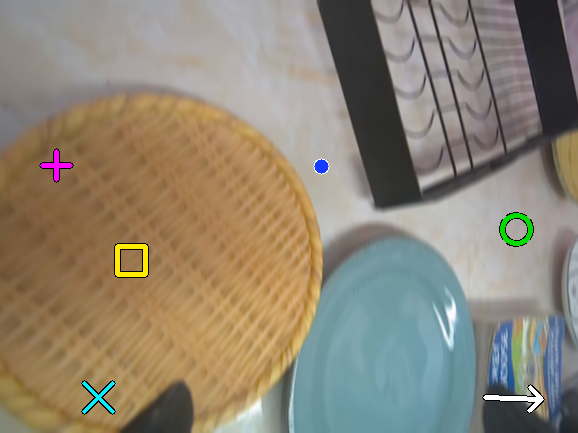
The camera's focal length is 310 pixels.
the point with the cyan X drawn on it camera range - 16.2 cm
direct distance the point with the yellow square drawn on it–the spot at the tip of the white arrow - 48.3 cm
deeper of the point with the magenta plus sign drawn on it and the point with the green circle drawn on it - The point with the green circle drawn on it
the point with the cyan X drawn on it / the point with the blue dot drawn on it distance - 19.6 cm
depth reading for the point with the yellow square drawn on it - 18.2 cm
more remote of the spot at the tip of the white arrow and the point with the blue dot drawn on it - The spot at the tip of the white arrow
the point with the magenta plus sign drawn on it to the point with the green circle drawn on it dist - 50.3 cm
